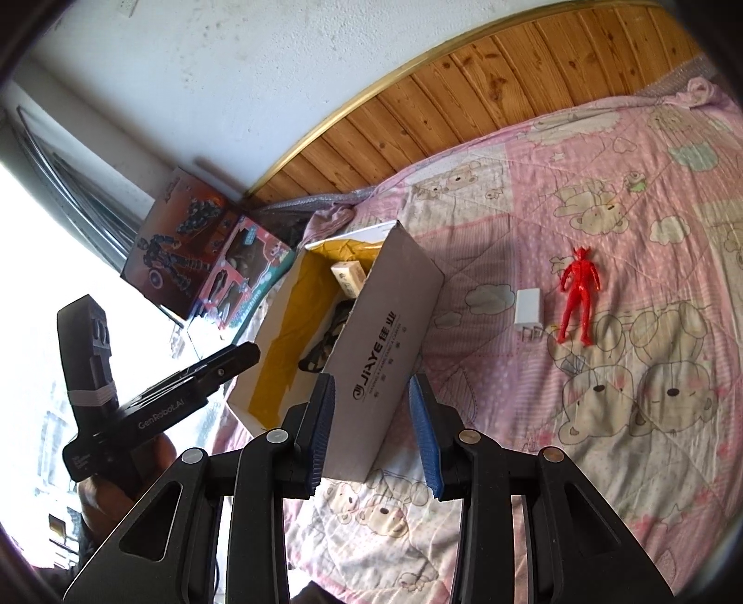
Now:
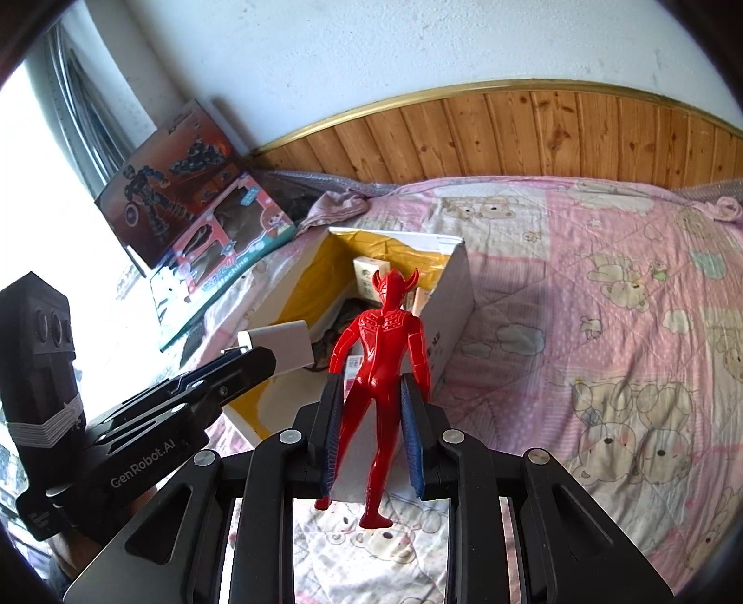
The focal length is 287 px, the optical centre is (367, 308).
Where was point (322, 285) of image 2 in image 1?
[313, 296]
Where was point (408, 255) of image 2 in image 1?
[369, 249]
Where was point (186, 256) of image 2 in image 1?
[212, 301]
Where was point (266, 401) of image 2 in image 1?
[283, 405]
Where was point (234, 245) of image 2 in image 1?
[248, 281]
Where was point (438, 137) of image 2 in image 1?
[389, 130]
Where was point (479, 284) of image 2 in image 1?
[447, 256]
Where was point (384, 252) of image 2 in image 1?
[351, 253]
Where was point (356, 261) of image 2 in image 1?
[333, 268]
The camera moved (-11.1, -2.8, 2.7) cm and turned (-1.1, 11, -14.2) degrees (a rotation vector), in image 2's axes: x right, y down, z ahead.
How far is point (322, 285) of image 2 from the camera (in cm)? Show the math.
Same point in image 1: (313, 296)
Lens distortion: small
With the camera's turn undone = (313, 296) rotated by (1.1, -11, 14.2) degrees = (259, 269)
Disparity in x = 259 − 322 = -63 px
Pixels from centre = 259 − 367 = -108 px
Depth = (focal length × move right − pixels from centre × move ahead) / disparity = (287 × (-11.1) − (-108) × 2.7) / (-63) = (-3185.7 − (-291.6)) / (-63) = -2894.1 / (-63) = 45.9 cm
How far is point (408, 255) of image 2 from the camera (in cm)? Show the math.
Same point in image 1: (369, 249)
Lens distortion: small
With the camera's turn undone = (369, 249) rotated by (1.1, -11, 14.2) degrees = (329, 238)
Disparity in x = 329 − 408 = -79 px
Pixels from centre = 329 − 367 = -38 px
Depth = (focal length × move right − pixels from centre × move ahead) / disparity = (287 × (-11.1) − (-38) × 2.7) / (-79) = (-3185.7 − (-102.6)) / (-79) = -3083.1 / (-79) = 39.0 cm
